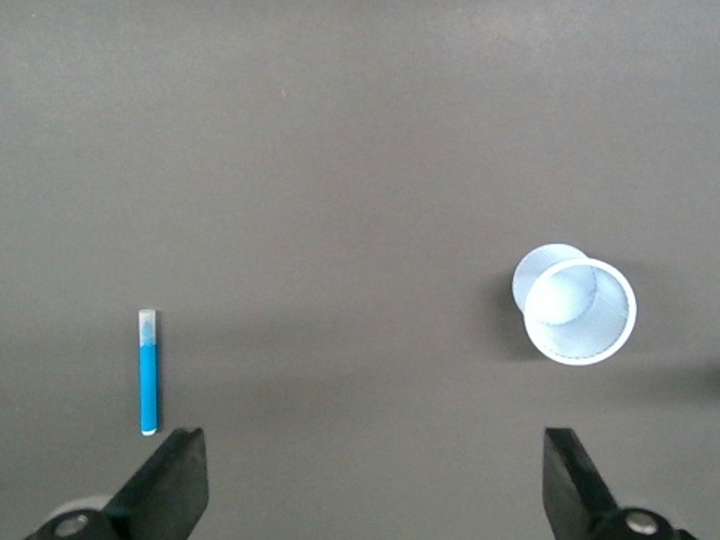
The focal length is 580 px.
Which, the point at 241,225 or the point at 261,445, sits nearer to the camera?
the point at 241,225

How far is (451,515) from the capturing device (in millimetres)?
620

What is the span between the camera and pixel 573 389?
0.57 m

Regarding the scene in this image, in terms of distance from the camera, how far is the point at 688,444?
1.894 ft

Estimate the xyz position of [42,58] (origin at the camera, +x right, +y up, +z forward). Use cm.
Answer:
(-29.7, 19.9, 55.1)

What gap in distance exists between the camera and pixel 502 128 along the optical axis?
20.62 inches

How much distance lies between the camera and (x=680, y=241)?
53.1 cm

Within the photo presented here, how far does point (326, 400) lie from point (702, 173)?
43.1 cm

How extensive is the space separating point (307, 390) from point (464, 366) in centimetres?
16.3

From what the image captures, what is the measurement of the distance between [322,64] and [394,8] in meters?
0.08

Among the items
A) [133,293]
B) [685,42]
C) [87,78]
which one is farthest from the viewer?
[133,293]

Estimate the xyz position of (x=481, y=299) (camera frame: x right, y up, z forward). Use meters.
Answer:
(0.120, -0.029, 0.563)

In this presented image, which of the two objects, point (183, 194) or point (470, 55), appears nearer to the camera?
point (470, 55)

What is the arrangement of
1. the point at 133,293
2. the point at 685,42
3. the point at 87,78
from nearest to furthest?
the point at 685,42 < the point at 87,78 < the point at 133,293

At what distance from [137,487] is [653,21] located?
549 millimetres

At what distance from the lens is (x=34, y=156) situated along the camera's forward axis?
573 millimetres

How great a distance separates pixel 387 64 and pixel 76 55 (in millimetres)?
291

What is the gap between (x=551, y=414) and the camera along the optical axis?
584mm

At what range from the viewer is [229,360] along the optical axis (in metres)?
0.60

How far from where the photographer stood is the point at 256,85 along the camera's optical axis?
537 millimetres

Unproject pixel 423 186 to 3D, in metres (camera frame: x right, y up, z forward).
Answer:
(0.061, 0.079, 0.543)

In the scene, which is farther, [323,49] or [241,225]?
[241,225]

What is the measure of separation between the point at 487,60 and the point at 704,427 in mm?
431
